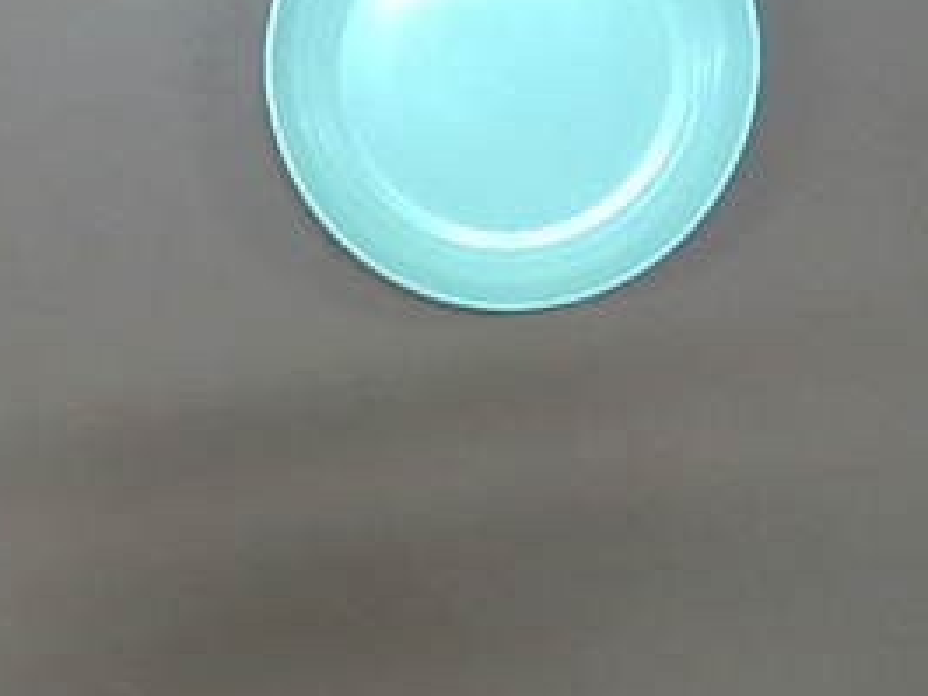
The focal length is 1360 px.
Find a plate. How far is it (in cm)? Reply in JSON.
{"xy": [513, 19], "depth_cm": 55.8}
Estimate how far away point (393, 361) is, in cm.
58.2
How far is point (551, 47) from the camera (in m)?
0.559
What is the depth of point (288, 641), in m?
0.599
